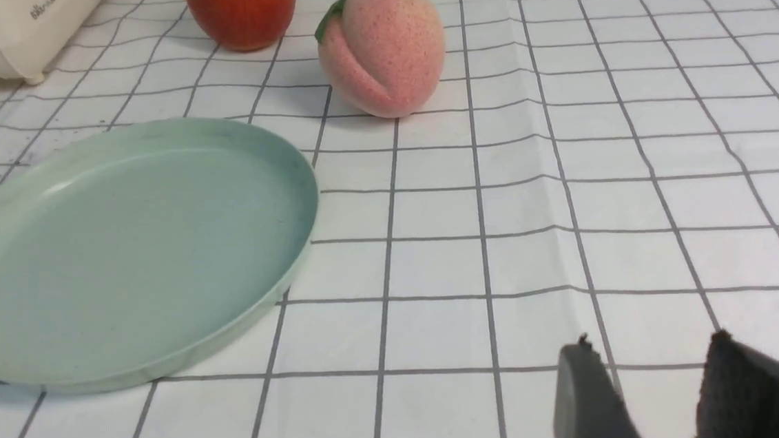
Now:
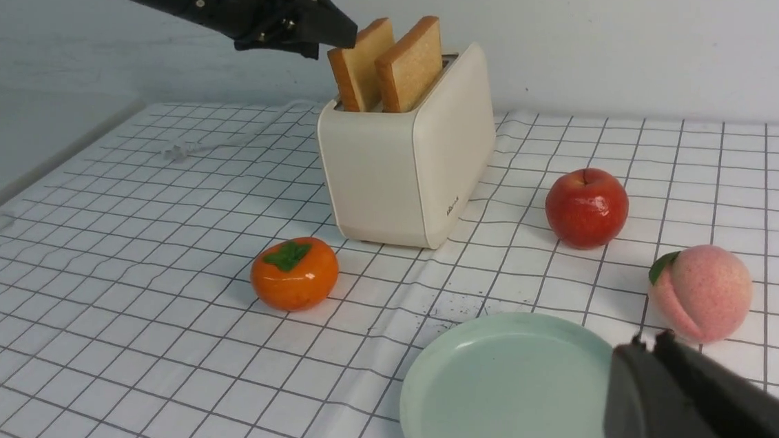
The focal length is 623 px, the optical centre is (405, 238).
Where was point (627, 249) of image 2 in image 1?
[305, 45]
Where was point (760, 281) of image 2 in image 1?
[459, 49]
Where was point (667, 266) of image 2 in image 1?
[335, 17]
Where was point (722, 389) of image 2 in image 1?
on the gripper
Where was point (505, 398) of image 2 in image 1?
[128, 237]
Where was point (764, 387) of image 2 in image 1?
[473, 150]
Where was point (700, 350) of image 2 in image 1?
[397, 127]
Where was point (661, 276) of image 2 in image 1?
[329, 30]
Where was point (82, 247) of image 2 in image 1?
out of view
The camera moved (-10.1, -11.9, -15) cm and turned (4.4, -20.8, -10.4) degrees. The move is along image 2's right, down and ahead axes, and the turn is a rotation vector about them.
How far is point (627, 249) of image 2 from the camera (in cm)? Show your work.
In image 1: (305, 45)
Lens distortion: small
With the camera's turn undone = (305, 45) rotated by (-4.4, 20.8, 10.4) degrees = (565, 100)
Shift in y = 100 - 249 = -149 px
Pixels from centre = 100 - 238 = -138 px
Depth = (focal length × move down - pixels from centre × move ahead) / shift = (623 × (-11.9) - (-138) × (-15)) / (-149) = (-7413.7 - 2070) / (-149) = -9483.7 / (-149) = 63.6 cm
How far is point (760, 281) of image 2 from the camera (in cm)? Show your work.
In image 1: (459, 49)
Lens distortion: small
With the camera's turn undone = (459, 49) rotated by (-4.4, 20.8, 10.4) degrees = (734, 118)
Shift in y = 118 - 281 = -163 px
Pixels from centre = 118 - 238 = -120 px
Depth = (focal length × move down - pixels from centre × move ahead) / shift = (623 × (-11.9) - (-120) × (-15)) / (-163) = (-7413.7 - 1800) / (-163) = -9213.7 / (-163) = 56.5 cm
